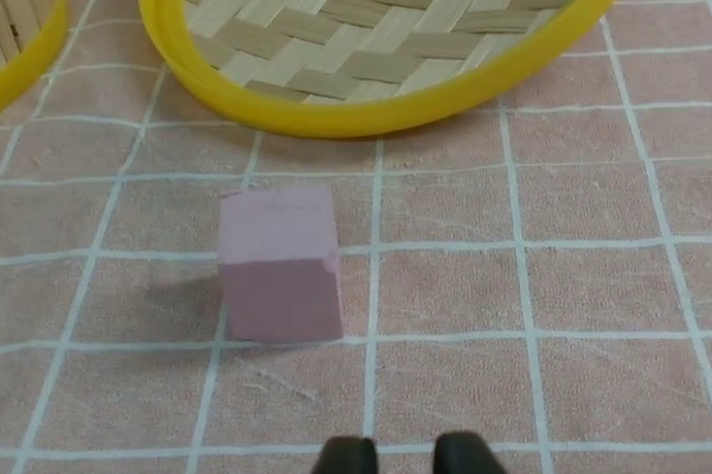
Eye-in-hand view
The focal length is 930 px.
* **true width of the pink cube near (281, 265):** 3 centimetres.
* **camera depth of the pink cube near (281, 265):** 26 centimetres.
